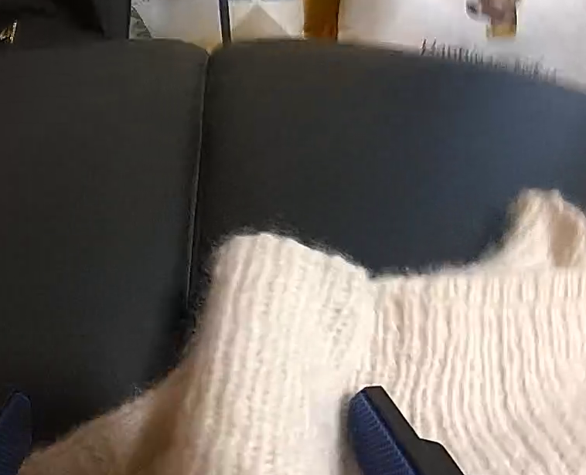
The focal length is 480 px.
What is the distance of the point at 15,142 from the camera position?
0.189 m

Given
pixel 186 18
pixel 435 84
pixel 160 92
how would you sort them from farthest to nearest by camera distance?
1. pixel 186 18
2. pixel 435 84
3. pixel 160 92

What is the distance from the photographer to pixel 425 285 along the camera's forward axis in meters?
0.138

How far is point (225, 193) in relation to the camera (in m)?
0.174

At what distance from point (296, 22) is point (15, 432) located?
71.0 cm

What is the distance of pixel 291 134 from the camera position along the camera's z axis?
206 mm

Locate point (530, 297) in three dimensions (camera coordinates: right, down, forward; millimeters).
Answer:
(78, 17, 139)

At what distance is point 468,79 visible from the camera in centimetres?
27.4

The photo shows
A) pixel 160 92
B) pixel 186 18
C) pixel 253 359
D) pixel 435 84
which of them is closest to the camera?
pixel 253 359

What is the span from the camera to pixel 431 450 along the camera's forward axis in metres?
0.081

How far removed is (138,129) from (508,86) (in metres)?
0.230

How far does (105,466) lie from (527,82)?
1.076 feet

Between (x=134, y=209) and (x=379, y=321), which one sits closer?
(x=379, y=321)

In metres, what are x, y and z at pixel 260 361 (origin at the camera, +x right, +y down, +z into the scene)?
(-0.006, 0.026, 0.100)

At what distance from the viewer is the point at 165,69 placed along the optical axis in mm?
245

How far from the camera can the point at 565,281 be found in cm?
14.3

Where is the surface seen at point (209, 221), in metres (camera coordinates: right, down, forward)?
(-0.029, -0.006, 0.163)

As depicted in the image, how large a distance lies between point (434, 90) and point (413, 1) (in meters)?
0.485

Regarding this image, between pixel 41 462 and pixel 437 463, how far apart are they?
0.086m

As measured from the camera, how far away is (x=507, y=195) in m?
0.192

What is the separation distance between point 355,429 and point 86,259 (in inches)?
3.94

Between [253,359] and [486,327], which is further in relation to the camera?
[486,327]

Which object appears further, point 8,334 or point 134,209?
point 134,209
